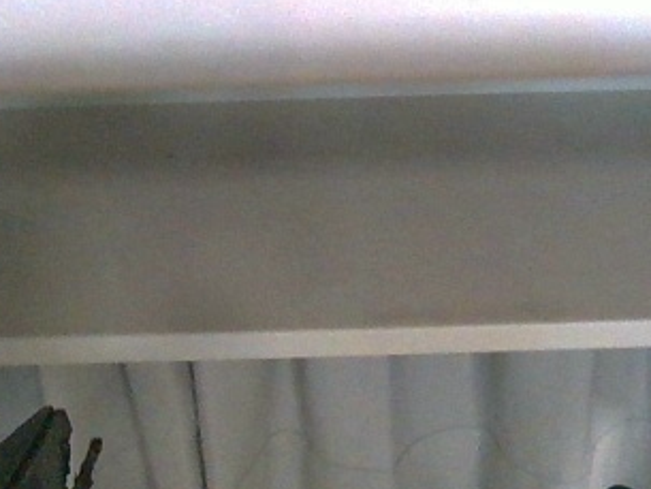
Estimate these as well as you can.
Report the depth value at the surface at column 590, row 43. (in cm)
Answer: around 20.1 centimeters
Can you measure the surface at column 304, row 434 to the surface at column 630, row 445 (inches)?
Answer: around 12.4 inches
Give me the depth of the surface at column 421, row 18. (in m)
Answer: around 0.196 meters
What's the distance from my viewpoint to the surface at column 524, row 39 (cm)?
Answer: around 20.0 centimeters
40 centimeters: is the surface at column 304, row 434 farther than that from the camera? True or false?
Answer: true
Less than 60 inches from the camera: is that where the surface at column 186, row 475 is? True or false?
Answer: true
